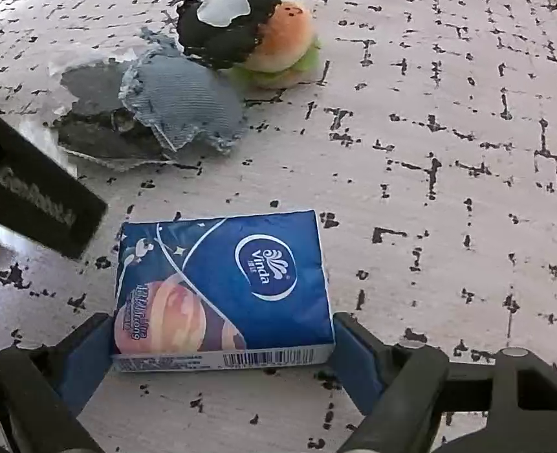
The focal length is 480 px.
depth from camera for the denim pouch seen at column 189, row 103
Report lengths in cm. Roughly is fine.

The depth is 20 cm.

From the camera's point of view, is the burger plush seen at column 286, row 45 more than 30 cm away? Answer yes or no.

No

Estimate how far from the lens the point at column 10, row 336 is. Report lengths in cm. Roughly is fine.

Roughly 17 cm.

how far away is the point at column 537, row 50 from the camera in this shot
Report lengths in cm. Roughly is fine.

Close to 27 cm.

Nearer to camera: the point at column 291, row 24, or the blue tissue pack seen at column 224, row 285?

Closer: the blue tissue pack seen at column 224, row 285

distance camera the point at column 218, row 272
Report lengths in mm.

Looks like 142 mm.

